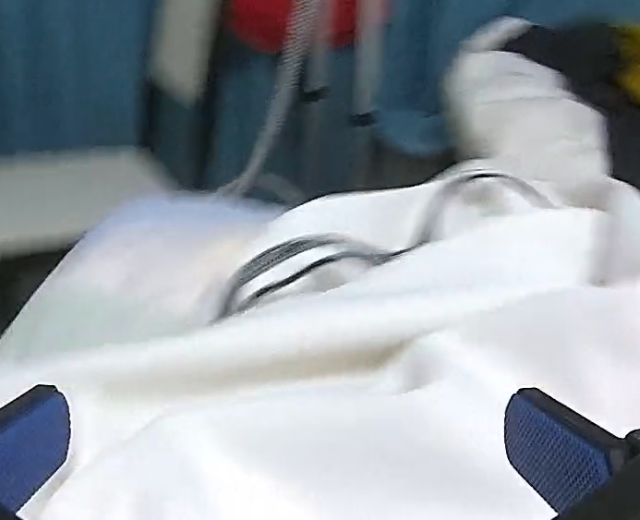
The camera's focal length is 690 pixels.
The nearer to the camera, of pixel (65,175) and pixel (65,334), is pixel (65,334).
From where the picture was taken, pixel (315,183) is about 151 cm away.
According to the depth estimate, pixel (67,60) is 155 cm from the camera.
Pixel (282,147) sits 157 cm from the camera.
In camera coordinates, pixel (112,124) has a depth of 162 cm.
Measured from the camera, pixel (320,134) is 151 cm away.
